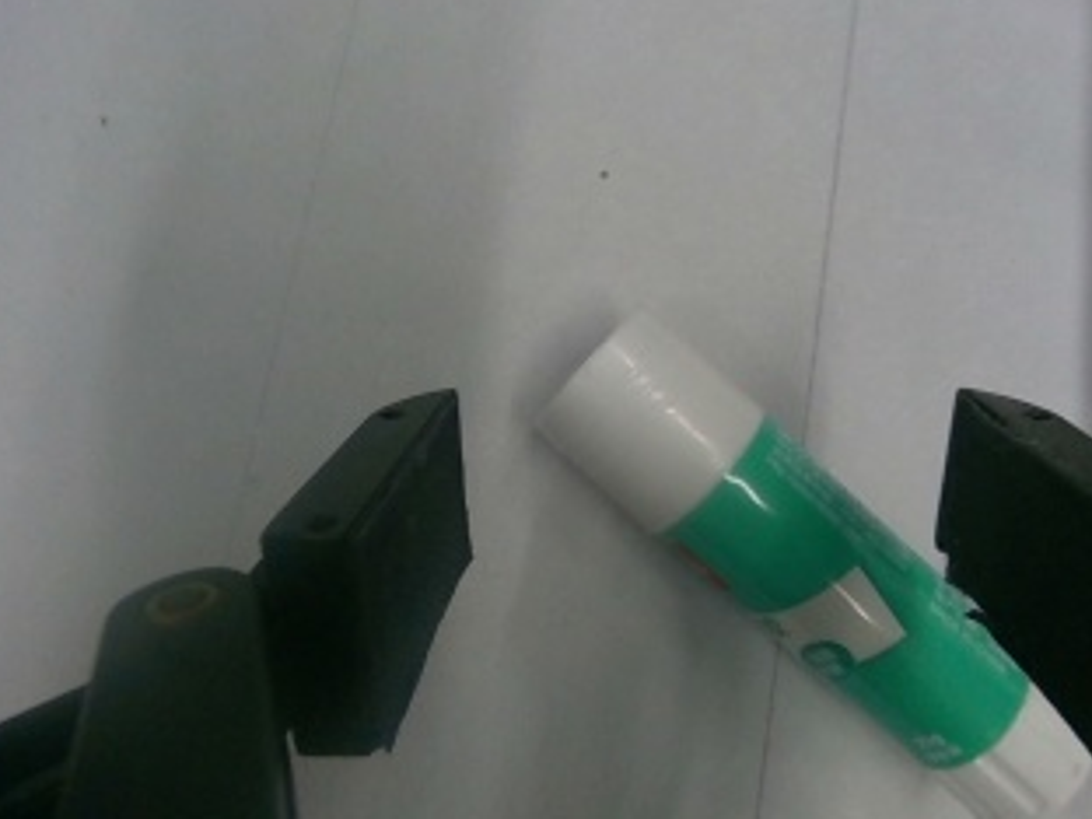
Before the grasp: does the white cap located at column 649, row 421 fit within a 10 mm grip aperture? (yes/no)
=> no
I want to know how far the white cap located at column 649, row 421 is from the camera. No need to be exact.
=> roughly 11 cm
